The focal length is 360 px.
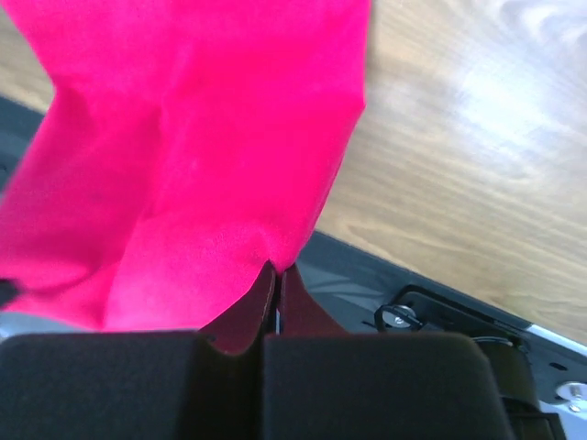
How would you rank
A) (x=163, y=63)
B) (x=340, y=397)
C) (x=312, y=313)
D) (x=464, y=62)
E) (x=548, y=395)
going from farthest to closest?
(x=548, y=395)
(x=163, y=63)
(x=464, y=62)
(x=312, y=313)
(x=340, y=397)

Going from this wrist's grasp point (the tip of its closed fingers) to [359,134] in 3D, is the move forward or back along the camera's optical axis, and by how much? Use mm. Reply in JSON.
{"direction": "forward", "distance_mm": 91}

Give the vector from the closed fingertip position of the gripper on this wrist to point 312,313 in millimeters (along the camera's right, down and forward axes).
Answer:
(9, 4, -57)

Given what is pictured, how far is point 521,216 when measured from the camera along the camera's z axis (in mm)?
249

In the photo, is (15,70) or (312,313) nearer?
(312,313)

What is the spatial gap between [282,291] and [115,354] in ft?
0.256

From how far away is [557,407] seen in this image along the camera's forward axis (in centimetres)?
36.6

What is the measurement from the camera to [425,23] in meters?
0.192

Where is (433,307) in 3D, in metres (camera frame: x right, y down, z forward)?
(0.125, 0.077, 0.326)

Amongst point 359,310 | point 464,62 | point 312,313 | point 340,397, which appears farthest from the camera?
point 359,310

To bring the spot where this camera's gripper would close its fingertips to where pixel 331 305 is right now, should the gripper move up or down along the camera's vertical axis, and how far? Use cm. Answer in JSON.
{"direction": "down", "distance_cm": 6.2}

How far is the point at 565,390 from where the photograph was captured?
35.0 cm

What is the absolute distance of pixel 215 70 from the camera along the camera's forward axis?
0.224m

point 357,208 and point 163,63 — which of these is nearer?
point 163,63

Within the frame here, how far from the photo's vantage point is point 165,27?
213 mm

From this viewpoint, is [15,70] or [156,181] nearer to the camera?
[156,181]

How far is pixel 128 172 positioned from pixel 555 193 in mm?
280

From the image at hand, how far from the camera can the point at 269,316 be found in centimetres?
9.2

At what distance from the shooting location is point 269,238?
147mm

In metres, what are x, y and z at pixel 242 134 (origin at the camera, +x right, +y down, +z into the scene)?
(-0.034, -0.056, 0.231)

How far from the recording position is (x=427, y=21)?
0.191 metres

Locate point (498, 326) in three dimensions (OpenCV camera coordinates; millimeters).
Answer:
(176, 90, 311)

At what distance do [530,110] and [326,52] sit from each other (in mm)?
122

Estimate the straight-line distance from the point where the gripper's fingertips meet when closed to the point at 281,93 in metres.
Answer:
0.122

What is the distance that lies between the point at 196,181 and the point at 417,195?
152 millimetres

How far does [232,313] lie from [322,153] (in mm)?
135

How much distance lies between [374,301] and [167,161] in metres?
0.219
